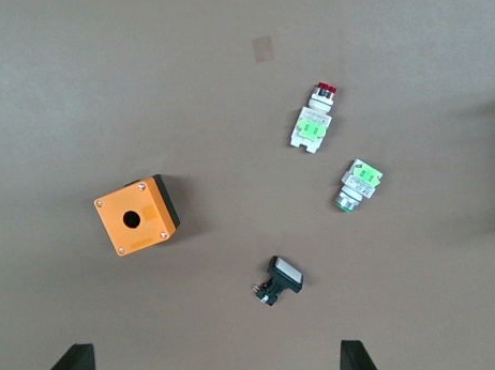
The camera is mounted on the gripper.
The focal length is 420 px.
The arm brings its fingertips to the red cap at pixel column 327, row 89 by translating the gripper 4.2 in to the right, 6.3 in up and 13.8 in forward.
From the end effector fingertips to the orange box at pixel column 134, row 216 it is 14.9 in.
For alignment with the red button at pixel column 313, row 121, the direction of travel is right.
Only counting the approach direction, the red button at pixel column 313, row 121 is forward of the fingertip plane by 13.8 in.
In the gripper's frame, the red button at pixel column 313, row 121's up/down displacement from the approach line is 4.8 in up.
